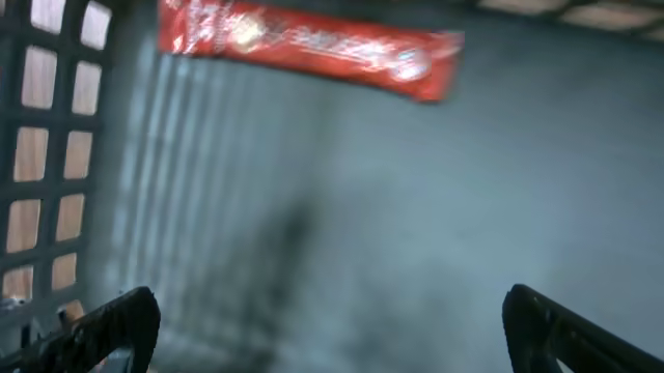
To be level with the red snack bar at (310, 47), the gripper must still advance 4.8 inches.
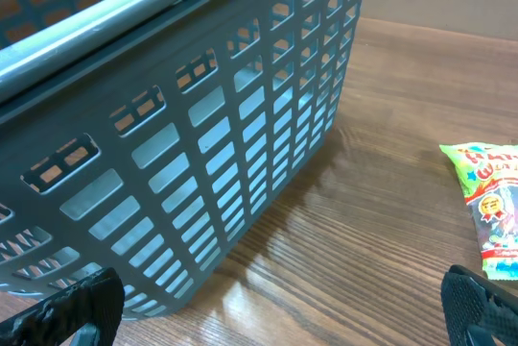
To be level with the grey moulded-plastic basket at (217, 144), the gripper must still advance 4.4 inches.
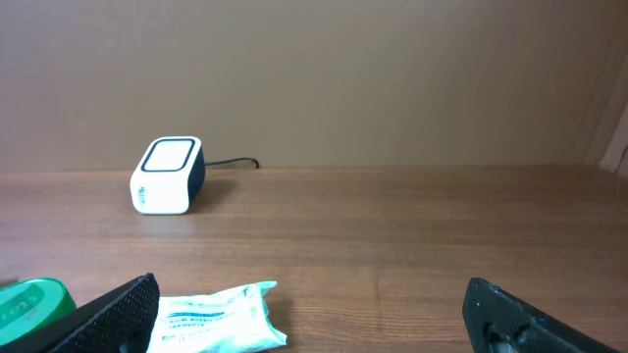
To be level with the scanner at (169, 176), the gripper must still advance 14.0 inches.
